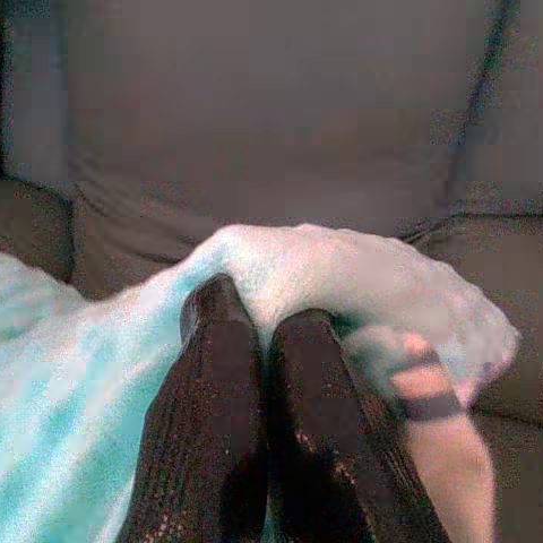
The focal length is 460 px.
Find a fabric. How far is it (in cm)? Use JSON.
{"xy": [224, 112], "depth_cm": 53.3}
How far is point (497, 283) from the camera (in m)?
0.569
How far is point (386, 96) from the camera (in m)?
0.502
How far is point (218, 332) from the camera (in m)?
0.076
